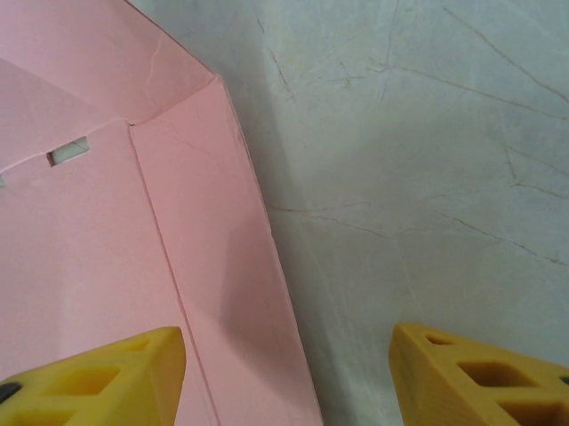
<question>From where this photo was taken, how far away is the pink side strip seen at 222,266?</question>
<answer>0.107 m.</answer>
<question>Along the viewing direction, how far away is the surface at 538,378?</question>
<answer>It's 0.062 m away.</answer>
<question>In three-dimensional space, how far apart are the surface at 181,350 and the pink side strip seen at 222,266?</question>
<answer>Around 0.026 m.</answer>
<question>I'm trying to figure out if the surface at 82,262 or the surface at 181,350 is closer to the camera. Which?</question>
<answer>The surface at 181,350, I think.</answer>
